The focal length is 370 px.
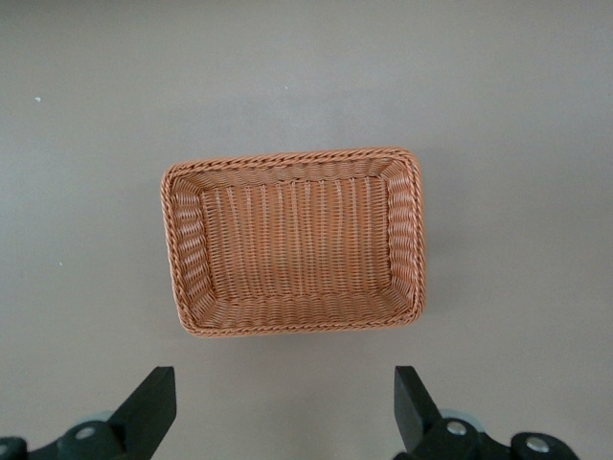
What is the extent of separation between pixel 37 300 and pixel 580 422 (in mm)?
871

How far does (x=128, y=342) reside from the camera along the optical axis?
0.572m

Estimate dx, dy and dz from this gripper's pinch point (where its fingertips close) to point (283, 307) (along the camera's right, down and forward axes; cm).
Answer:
(-2.7, 4.5, 38.1)

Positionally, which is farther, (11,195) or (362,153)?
(11,195)

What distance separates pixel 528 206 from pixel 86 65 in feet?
2.185

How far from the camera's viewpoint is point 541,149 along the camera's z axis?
0.530m

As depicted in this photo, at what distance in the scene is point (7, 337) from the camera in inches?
22.59

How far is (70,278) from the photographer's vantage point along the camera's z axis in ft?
1.836

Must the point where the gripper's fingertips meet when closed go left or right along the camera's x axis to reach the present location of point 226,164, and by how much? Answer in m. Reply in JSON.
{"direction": "left", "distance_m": 0.098}

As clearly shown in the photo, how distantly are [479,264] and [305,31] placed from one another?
42.0 centimetres

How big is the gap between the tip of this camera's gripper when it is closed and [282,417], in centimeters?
47.9

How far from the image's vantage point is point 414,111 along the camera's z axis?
525 mm

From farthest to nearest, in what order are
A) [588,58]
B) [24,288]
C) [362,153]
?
[24,288] → [588,58] → [362,153]

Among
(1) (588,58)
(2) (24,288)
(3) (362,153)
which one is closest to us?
(3) (362,153)

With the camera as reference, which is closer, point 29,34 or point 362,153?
point 362,153

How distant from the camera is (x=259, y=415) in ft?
1.916

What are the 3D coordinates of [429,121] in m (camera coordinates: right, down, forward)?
(0.171, -0.161, 0.526)

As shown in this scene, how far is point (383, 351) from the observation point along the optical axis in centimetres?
56.9

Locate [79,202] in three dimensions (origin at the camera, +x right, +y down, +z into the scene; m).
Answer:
(-0.339, -0.047, 0.544)

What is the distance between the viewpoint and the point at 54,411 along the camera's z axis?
0.590 metres

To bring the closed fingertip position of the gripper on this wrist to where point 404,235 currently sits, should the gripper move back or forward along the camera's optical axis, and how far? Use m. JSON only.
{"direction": "forward", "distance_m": 0.349}

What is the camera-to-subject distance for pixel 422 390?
127 millimetres

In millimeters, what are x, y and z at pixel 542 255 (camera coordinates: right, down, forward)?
(348, 32, 551)

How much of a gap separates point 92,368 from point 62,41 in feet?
1.591

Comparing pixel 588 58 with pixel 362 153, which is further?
pixel 588 58

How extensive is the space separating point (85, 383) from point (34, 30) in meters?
0.526

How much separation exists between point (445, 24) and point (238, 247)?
431 mm
